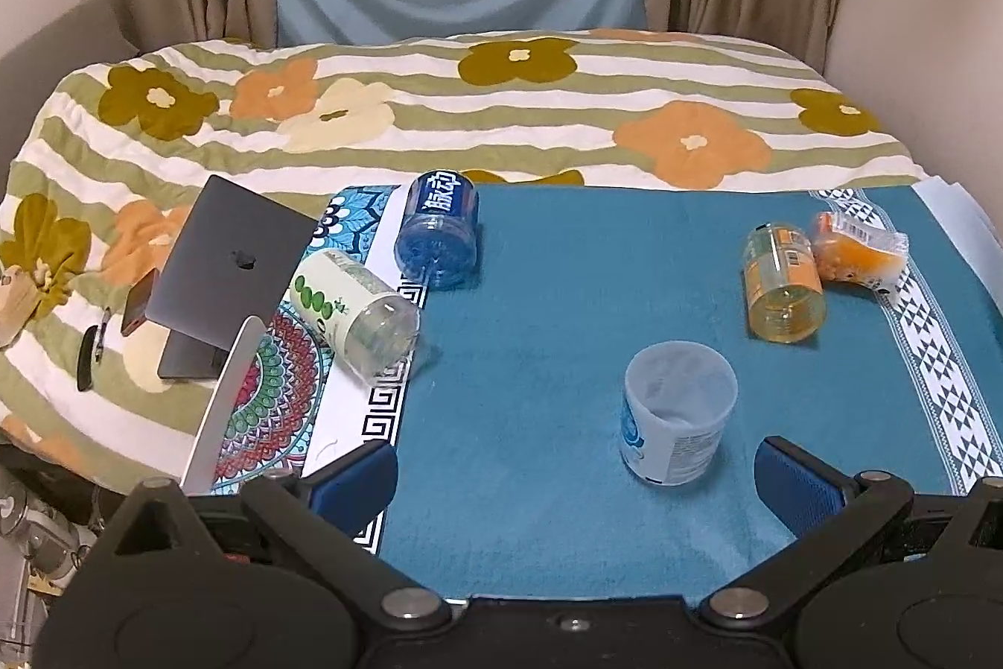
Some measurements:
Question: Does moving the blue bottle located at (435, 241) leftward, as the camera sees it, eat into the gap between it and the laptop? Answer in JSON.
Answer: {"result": "yes"}

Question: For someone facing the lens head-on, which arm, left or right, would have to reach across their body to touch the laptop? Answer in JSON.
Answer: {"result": "left"}

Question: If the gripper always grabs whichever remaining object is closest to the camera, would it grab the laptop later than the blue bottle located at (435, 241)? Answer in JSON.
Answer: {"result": "yes"}

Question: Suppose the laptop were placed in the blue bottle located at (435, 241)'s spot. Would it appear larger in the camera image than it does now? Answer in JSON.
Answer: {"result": "yes"}

